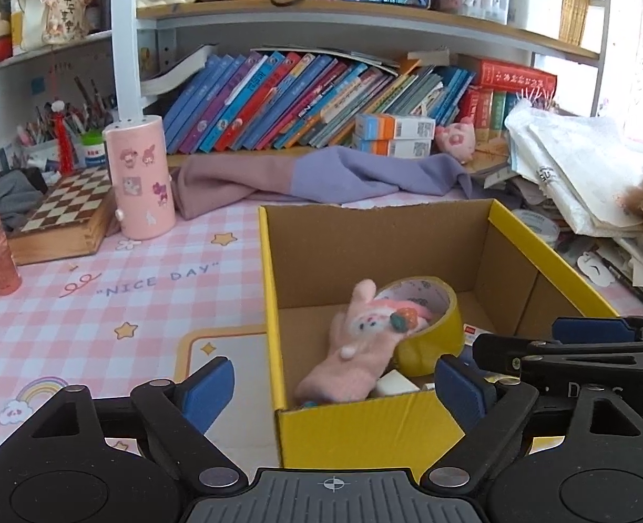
distance from camera to the yellow tape roll at (432, 331)? In cm, please. Use a full sentence. -> As far as I can tell, the yellow tape roll at (432, 331) is 28.2 cm from the camera.
Estimate, in the real 3D scene, the distance from the yellow-rimmed cardboard box at (539, 249) to the yellow tape roll at (432, 331). In cm, please. Use a full sentence. -> The straight-line distance between the yellow-rimmed cardboard box at (539, 249) and the yellow tape roll at (432, 331) is 12.4 cm.
Are the camera and the pink glove at (353, 356) more than 55 cm apart? Return a boolean. -> false
From where this photo was taken, how far away is the yellow-rimmed cardboard box at (539, 249)? In cm, please. Use a full sentence. -> The camera sees the yellow-rimmed cardboard box at (539, 249) at a depth of 30.3 cm.
How far away does the pink cup at (140, 178) sit from the point where this was shot? In cm, please. Use a full sentence. -> In this image, the depth of the pink cup at (140, 178) is roughly 47.1 cm.
How far apart, point to point, are the pink glove at (353, 356) and the pink cup at (140, 178)? In cm, please. Use a full sentence. -> The distance of the pink glove at (353, 356) from the pink cup at (140, 178) is about 37.2 cm.
How much further away from here is pixel (18, 106) than pixel (136, 273)? In cm, please. Use a full sentence. -> Taking pixel (136, 273) as the reference, pixel (18, 106) is farther away by 25.3 cm.
